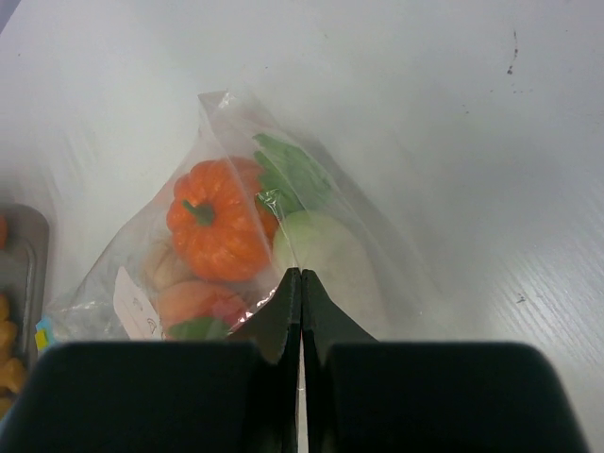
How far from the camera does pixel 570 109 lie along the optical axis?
18.5 centimetres

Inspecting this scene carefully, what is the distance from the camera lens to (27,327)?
0.391 m

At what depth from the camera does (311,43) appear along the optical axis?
25.0cm

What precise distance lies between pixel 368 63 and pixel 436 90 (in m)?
0.047

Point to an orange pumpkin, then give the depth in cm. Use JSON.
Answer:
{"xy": [215, 226], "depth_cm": 20.7}

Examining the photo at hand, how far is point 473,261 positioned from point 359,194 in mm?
77

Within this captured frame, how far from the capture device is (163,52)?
0.313 meters

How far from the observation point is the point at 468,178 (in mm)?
204

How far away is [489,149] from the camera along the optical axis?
0.200 m

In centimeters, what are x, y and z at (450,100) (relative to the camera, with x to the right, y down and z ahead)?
(8.3, -7.4, 21.0)

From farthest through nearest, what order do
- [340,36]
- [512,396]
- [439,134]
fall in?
1. [340,36]
2. [439,134]
3. [512,396]

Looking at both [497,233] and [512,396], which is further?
[497,233]

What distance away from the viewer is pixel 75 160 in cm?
36.5

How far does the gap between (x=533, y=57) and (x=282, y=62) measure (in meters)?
0.155

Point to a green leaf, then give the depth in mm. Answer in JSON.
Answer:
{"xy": [293, 170], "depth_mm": 235}

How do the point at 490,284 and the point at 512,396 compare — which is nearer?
the point at 512,396

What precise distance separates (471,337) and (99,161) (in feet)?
1.133

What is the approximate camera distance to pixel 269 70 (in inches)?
10.44

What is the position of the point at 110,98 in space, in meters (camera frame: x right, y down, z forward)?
(-0.183, -0.124, 0.343)
